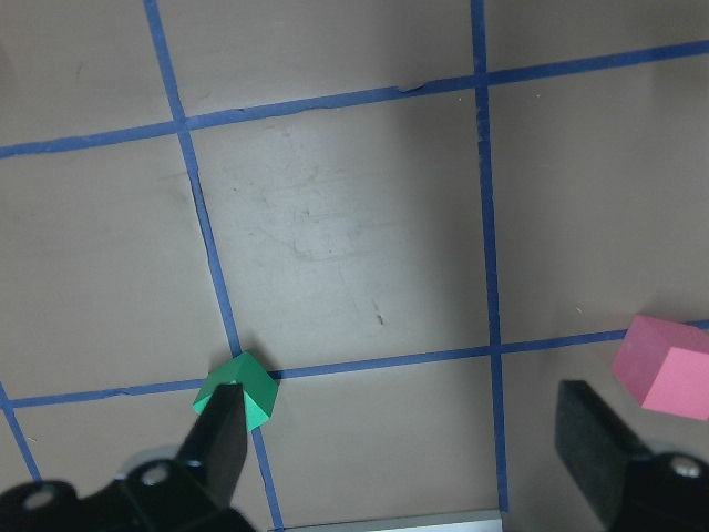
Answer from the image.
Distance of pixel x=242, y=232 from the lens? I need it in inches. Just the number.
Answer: 17.5
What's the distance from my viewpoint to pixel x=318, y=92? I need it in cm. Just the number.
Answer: 40.5
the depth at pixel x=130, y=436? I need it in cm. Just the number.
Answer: 51.9
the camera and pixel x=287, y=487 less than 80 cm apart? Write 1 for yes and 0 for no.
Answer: 1
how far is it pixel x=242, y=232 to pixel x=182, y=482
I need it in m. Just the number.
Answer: 0.361
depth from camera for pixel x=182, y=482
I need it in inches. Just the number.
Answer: 3.8
